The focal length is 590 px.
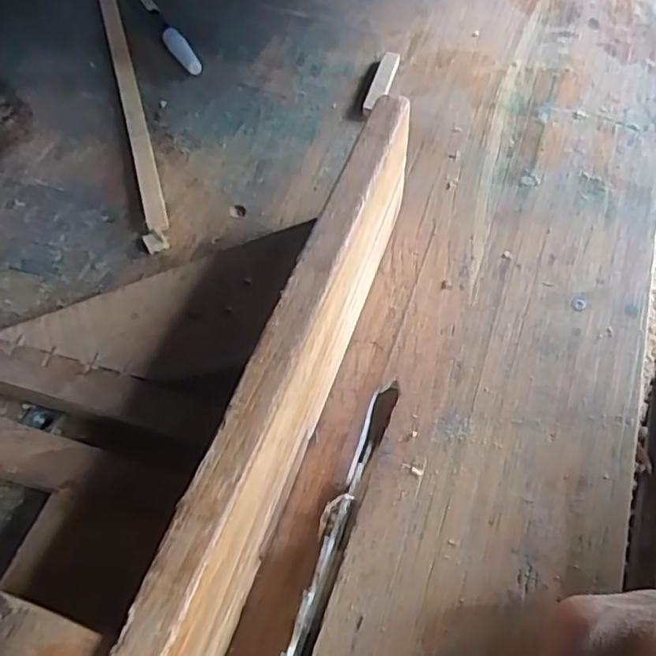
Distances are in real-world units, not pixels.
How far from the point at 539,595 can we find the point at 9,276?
10.73 inches

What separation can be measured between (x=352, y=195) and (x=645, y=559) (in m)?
0.185

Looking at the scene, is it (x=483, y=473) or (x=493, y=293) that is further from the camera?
(x=493, y=293)

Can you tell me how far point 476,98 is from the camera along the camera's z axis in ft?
1.189

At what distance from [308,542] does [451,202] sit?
7.57 inches

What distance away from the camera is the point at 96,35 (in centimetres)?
39.7

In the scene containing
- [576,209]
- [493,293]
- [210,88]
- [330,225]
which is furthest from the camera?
[210,88]

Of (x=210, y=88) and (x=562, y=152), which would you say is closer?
(x=562, y=152)

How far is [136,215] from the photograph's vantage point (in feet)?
1.040

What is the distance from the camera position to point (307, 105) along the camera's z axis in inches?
14.30

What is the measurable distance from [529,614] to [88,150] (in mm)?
318

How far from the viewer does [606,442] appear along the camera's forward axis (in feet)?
0.772

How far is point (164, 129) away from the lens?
0.355m

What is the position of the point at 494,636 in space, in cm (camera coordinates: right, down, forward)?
(6.1, 11.1, 19.5)

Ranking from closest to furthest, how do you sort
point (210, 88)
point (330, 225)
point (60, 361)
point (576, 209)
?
point (330, 225) < point (60, 361) < point (576, 209) < point (210, 88)

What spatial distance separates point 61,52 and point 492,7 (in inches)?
10.88

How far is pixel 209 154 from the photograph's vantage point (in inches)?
13.46

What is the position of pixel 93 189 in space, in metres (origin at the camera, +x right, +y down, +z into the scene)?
(-0.117, -0.069, 0.328)

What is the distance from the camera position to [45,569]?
0.202m

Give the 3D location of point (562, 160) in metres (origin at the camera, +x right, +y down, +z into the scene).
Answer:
(0.134, -0.094, 0.331)

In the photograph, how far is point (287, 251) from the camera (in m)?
0.280

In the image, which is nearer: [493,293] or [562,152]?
[493,293]

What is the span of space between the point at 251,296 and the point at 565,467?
0.155 metres
